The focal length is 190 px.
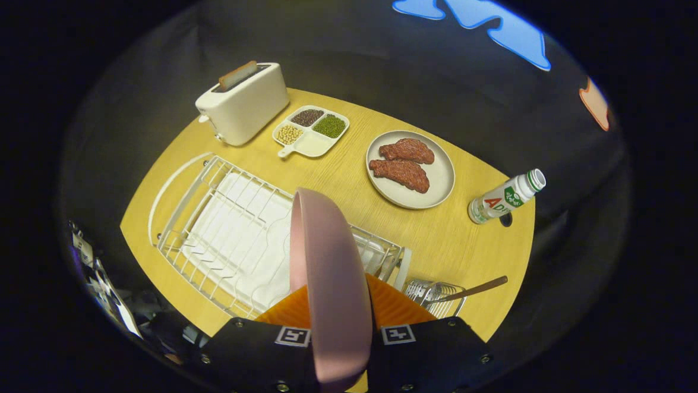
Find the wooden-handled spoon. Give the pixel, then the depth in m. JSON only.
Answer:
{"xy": [473, 290], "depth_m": 0.198}

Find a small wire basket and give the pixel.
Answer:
[436, 295]

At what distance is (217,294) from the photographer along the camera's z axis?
27.8cm

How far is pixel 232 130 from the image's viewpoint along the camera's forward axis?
36.2 centimetres

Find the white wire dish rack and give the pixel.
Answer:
(223, 236)

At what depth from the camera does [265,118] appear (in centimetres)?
43.2

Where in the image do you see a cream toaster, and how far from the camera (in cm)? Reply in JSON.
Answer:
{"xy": [241, 101], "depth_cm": 32.3}

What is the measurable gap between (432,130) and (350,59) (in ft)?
1.068

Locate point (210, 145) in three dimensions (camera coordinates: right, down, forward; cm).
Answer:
(-38.8, -16.6, 43.0)

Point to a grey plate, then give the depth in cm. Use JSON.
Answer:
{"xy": [436, 188], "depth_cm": 39.0}

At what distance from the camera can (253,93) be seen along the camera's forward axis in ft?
1.111

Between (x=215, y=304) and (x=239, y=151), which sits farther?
(x=239, y=151)

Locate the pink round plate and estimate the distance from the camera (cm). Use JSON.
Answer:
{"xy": [327, 277], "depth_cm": 8.0}

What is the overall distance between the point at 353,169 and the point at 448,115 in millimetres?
312

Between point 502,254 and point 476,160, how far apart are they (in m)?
0.290

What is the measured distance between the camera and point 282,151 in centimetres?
40.9

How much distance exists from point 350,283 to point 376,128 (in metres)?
0.466

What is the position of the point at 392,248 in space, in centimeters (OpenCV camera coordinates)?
(7.2, 9.8, 30.4)

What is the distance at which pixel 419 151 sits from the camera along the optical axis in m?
0.419

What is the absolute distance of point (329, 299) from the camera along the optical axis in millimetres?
72

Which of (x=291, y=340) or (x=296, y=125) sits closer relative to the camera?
(x=291, y=340)

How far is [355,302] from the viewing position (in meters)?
0.076

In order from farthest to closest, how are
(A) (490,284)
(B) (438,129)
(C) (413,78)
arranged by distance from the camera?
(B) (438,129)
(C) (413,78)
(A) (490,284)
